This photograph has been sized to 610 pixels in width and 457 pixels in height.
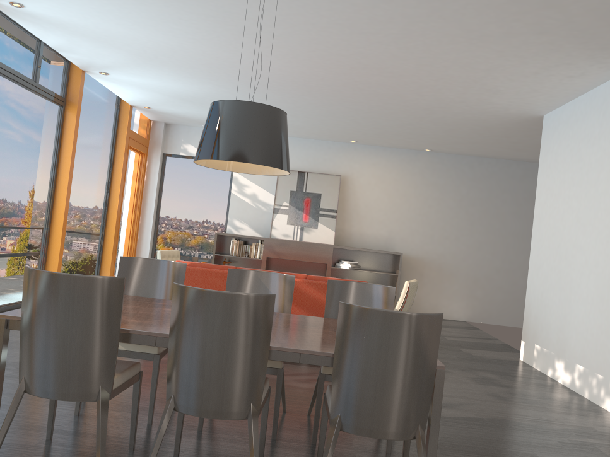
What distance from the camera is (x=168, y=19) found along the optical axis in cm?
526

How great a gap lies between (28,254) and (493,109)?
6168mm

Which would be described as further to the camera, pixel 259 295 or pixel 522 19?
pixel 522 19

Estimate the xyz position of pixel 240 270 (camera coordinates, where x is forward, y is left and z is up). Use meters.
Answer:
(3.97, 0.46, -0.30)

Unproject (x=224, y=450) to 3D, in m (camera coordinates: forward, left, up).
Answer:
(3.15, 0.45, -1.25)

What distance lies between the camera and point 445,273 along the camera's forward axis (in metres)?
10.7

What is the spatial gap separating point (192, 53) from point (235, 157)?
12.1ft

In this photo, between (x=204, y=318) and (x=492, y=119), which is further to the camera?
(x=492, y=119)

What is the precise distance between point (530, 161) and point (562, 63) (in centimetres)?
565

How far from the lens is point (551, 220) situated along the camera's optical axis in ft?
21.8

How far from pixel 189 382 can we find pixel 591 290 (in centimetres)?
452

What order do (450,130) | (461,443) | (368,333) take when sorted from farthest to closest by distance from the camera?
(450,130)
(461,443)
(368,333)

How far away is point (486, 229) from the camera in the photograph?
10.7m

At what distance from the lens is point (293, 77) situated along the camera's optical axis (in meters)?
6.71

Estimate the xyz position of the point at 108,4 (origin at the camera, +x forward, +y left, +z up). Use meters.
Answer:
(5.03, 1.78, 2.03)

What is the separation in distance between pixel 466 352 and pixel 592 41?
4.07m

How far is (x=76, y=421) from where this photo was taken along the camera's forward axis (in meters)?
3.34

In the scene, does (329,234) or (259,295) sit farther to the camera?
(329,234)

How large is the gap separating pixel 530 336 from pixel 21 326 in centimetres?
601

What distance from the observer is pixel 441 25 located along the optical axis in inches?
185

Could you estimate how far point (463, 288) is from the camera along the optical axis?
1067 cm

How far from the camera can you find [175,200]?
10.9 metres

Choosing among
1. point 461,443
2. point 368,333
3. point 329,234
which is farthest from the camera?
point 329,234
